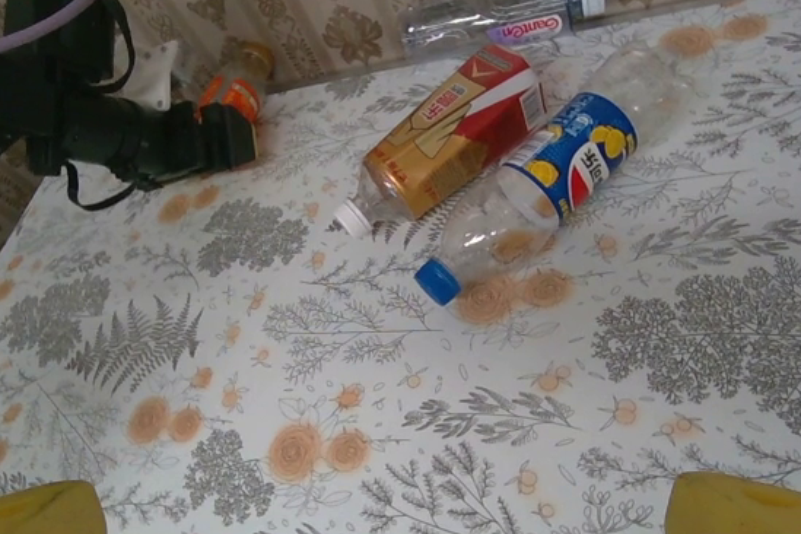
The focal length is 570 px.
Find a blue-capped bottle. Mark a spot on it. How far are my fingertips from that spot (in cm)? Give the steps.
Where the fingertips would meet: pixel (384, 504), depth ≈ 9.3 cm
Blue-capped bottle: pixel (501, 222), depth ≈ 36.8 cm
Forward = object depth − fingertip depth = 36.8 − 9.3 = 27.5 cm
Right of the fingertips ≈ 7.8 cm
Down from the fingertips ≈ -7.7 cm
Straight-line distance = √(forward² + right² + down²) = √(27.5² + 7.8² + (-7.7)²) = 29.6 cm
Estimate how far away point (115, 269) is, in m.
0.592
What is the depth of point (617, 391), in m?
0.336
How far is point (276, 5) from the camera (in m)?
0.588
